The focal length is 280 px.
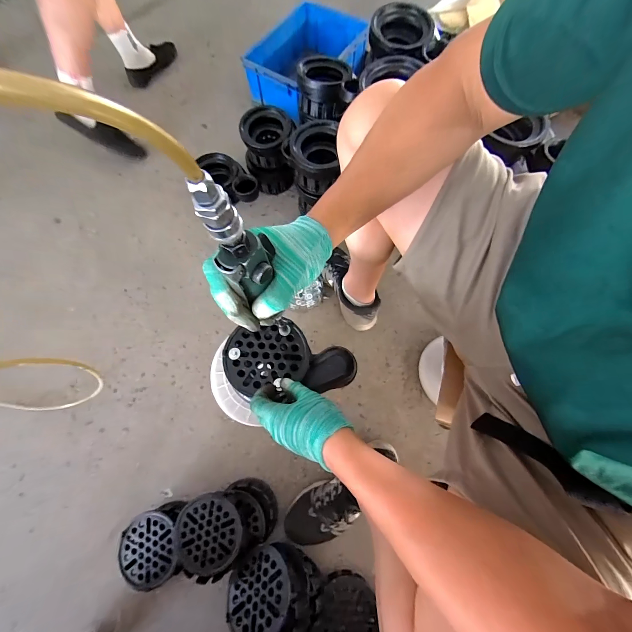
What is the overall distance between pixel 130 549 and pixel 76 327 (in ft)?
1.861

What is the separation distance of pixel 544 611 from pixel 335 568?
1.863ft

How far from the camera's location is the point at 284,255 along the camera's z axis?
0.274 m

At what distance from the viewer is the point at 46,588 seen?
57.7 cm

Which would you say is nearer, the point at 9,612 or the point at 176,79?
the point at 9,612

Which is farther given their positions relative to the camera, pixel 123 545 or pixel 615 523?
pixel 123 545

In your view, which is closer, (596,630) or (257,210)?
(596,630)

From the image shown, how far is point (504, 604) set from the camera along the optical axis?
0.602 ft

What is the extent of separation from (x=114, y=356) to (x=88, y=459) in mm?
250

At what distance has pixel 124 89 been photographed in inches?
41.23

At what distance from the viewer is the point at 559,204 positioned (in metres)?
0.251

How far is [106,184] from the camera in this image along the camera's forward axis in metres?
0.910

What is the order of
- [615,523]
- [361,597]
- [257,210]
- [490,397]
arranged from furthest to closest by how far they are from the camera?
[257,210]
[361,597]
[490,397]
[615,523]

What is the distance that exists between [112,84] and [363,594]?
5.532 feet

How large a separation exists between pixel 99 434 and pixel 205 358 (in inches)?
11.83

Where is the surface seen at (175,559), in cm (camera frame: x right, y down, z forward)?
(-27.5, 47.5, 55.1)

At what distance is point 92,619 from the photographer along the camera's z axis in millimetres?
566

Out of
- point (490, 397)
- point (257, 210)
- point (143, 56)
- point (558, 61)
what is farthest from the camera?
point (143, 56)

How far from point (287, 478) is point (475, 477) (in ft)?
1.524

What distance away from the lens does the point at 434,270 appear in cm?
43.5

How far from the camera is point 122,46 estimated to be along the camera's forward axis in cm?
97.0

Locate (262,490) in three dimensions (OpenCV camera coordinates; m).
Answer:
(-0.120, 0.389, 0.628)

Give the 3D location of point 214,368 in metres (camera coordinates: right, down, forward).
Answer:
(-0.194, 0.100, 0.536)
